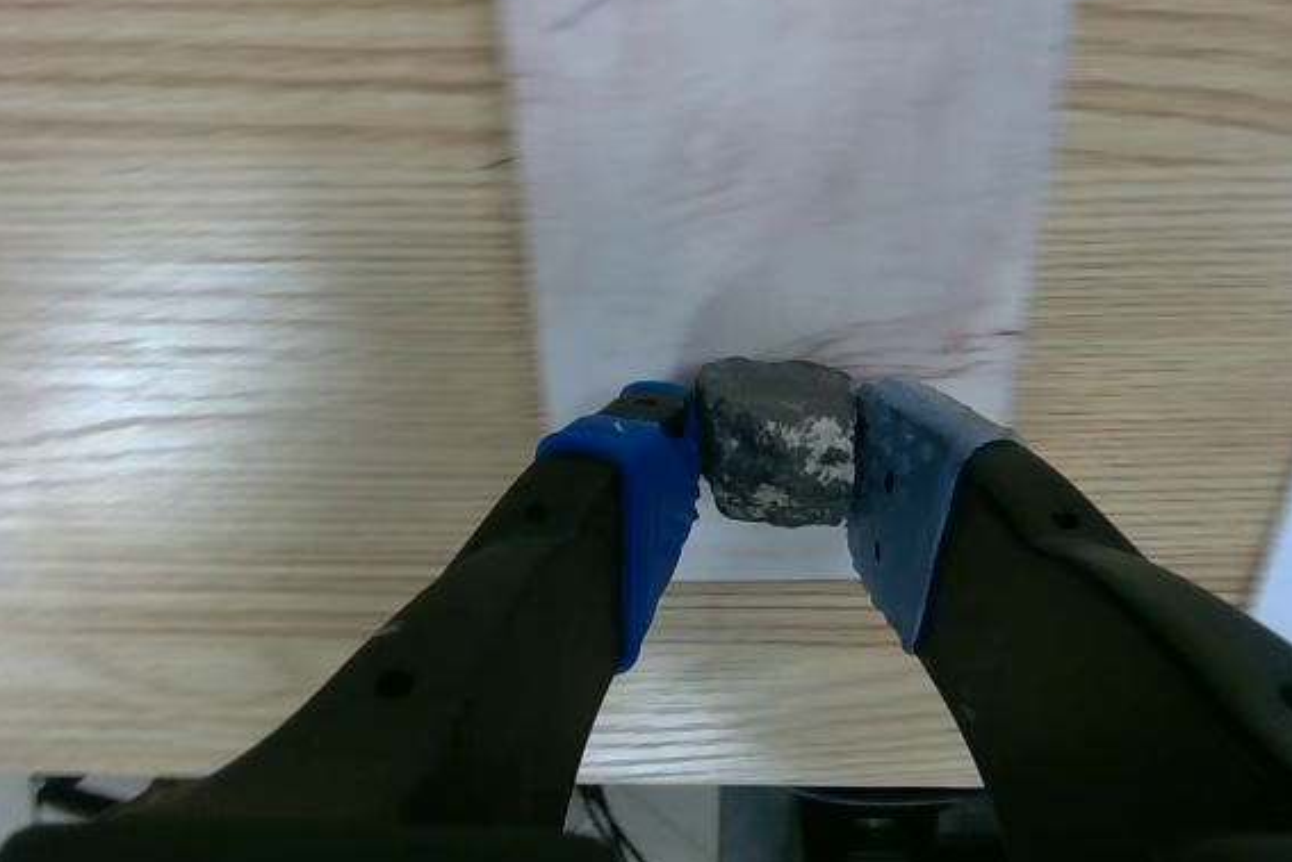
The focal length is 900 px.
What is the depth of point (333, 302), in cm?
12.5
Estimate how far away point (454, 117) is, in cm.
11.3
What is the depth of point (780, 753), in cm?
16.7
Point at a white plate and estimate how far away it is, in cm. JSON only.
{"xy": [787, 128], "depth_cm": 10.3}
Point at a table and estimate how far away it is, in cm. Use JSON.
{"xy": [229, 197], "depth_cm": 11.8}
